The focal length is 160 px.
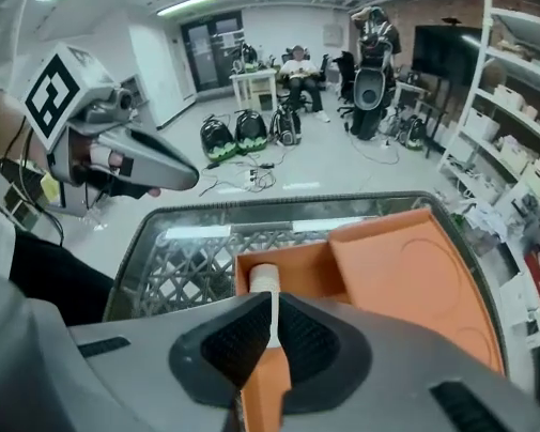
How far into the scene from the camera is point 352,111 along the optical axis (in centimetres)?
239.1

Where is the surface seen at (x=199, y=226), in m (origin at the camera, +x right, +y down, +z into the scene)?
(-0.126, 0.018, 0.275)

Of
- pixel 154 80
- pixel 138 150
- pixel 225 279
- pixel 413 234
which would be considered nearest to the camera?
pixel 138 150

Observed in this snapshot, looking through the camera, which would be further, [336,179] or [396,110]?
[396,110]

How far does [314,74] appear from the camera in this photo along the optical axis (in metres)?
2.341

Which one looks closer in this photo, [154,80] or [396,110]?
[396,110]

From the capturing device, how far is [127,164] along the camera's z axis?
0.375 ft

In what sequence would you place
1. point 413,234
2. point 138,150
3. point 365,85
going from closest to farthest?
point 138,150
point 413,234
point 365,85

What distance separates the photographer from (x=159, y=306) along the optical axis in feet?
0.622

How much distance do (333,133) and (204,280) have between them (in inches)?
90.82

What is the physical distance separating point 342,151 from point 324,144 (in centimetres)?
23.0

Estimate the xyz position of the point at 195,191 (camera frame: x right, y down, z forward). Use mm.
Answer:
(-684, -218, 1387)

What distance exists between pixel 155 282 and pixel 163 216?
0.132 metres

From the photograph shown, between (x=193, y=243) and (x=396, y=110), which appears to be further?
(x=396, y=110)

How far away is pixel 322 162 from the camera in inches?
59.62

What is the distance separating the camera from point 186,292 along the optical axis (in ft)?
0.673

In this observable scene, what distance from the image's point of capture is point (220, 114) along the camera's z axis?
2.824 m

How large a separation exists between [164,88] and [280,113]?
10.809 feet

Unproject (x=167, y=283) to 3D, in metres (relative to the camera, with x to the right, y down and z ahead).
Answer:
(-0.156, 0.104, 0.211)

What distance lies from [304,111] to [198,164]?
7.062 feet

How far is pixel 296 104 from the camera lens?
235.5cm

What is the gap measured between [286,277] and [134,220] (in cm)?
165.5

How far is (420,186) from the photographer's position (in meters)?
1.192
